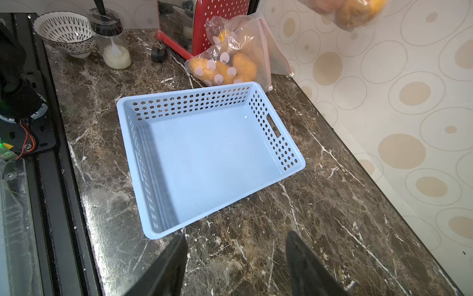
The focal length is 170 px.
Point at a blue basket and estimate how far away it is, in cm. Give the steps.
Pixel: (189, 93)
Edge pixels: (130, 173), (272, 105)
Size in the image = √((272 - 130)² + (173 - 105)²) = 157 px
Physical size ≈ 34.3 cm
Depth = focal length × physical size / size in the image = 170 × 34.3 / 157 = 37.1 cm
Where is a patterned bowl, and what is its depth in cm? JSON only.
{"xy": [64, 31], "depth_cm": 41.8}
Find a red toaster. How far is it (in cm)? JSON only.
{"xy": [201, 25], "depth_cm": 42.9}
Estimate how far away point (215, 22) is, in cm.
42.7
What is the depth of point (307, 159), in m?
0.50
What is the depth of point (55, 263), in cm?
25.7
